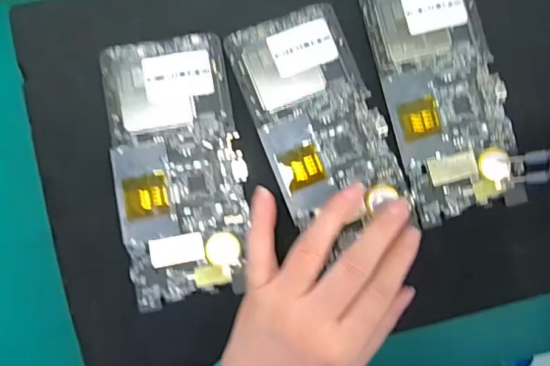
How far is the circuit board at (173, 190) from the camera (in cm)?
29.0
